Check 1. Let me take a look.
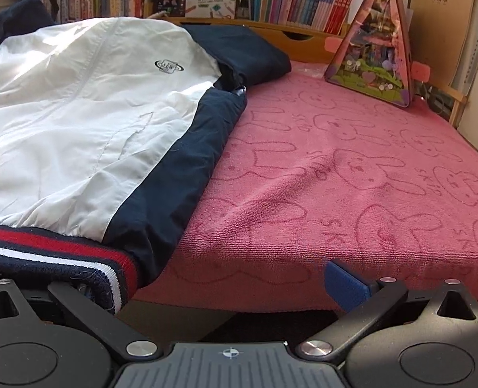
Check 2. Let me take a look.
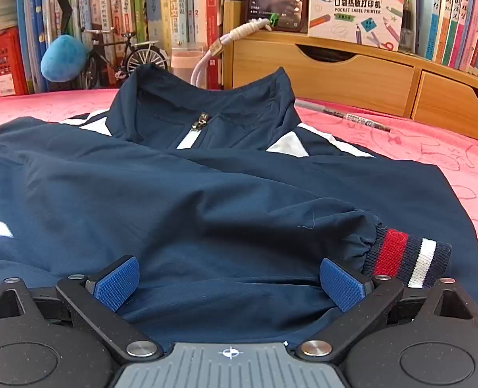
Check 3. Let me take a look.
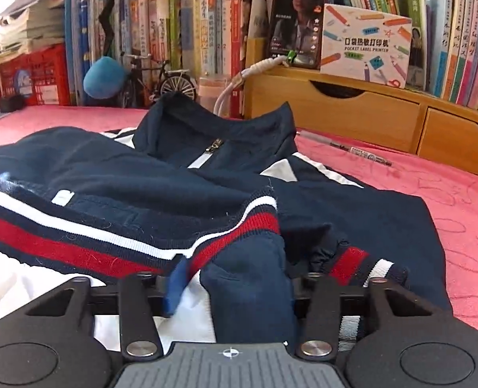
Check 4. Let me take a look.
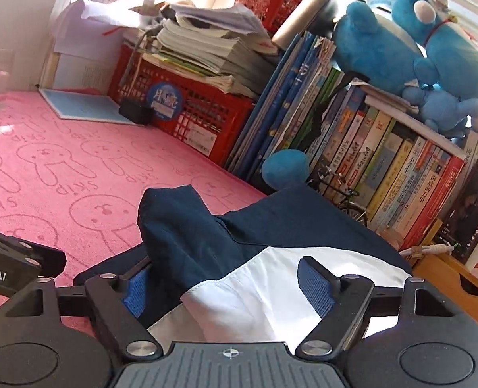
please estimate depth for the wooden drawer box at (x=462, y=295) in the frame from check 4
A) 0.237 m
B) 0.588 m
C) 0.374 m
C
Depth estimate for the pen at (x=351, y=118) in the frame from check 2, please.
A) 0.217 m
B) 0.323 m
B
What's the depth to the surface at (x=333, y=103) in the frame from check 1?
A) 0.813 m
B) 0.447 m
B
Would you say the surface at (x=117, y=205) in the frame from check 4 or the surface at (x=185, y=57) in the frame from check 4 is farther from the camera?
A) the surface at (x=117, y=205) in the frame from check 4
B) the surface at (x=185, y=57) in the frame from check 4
B
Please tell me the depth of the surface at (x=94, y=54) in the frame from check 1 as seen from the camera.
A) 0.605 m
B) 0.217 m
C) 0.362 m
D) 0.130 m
C
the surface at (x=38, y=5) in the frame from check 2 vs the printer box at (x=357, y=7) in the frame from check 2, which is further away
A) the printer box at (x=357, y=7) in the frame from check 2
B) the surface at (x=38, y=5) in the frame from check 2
B
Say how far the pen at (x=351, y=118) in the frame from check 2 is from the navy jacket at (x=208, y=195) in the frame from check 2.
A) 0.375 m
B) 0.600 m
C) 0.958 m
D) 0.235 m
D
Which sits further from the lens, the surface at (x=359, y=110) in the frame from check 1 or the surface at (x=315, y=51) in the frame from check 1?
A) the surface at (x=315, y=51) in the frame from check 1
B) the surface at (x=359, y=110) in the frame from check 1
A
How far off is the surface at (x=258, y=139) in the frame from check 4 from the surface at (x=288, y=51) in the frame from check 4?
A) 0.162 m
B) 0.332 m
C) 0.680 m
A
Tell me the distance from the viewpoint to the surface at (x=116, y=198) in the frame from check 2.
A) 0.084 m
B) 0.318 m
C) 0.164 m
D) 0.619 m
C
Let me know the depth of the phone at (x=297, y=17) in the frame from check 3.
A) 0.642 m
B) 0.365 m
B
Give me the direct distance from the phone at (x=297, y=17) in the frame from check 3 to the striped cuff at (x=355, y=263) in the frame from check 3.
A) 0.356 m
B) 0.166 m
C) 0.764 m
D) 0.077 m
A
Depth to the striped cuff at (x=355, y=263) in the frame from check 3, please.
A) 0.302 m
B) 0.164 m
B
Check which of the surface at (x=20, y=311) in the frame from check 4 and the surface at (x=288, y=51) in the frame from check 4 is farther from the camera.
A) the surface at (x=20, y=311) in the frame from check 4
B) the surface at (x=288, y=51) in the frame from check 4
B
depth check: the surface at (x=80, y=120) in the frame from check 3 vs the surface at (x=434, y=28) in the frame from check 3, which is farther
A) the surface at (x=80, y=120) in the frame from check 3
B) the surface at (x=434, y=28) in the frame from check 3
A
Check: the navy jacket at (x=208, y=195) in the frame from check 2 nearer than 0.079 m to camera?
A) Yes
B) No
B
